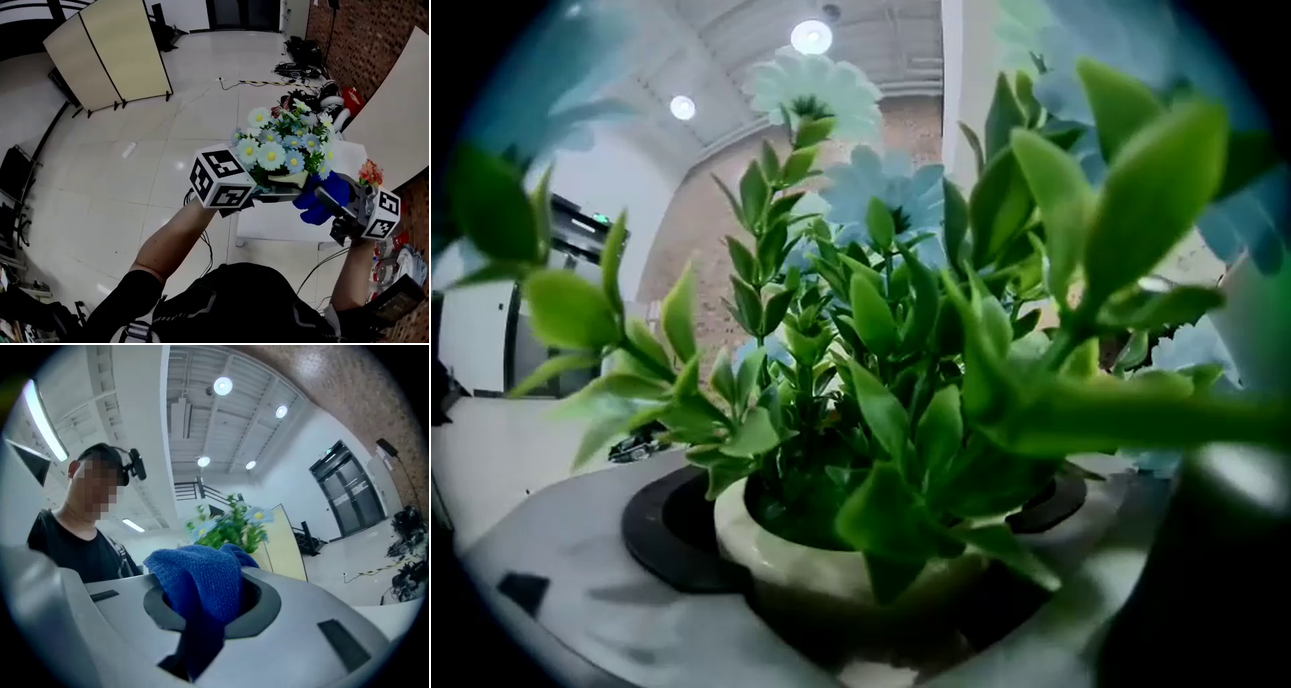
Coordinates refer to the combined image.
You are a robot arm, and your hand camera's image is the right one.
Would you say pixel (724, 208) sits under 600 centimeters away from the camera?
yep

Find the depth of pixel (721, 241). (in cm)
approx. 214.6 centimeters

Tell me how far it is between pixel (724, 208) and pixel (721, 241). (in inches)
approx. 26.0 inches

